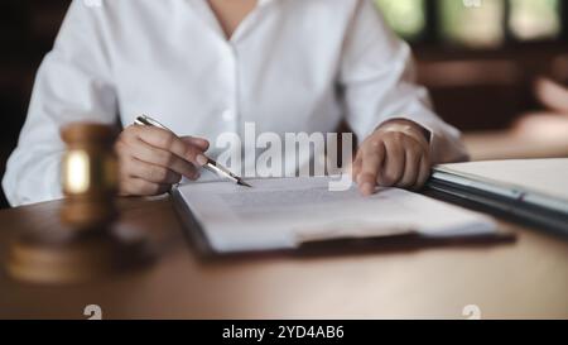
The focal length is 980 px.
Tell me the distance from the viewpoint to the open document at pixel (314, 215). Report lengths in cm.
~89 centimetres
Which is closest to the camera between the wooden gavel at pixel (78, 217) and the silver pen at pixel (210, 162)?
the wooden gavel
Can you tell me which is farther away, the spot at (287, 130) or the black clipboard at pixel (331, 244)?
the spot at (287, 130)
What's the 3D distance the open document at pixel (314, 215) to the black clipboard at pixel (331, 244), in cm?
~7 centimetres
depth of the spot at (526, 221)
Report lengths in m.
~0.89 metres
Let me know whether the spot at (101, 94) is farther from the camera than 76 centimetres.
yes
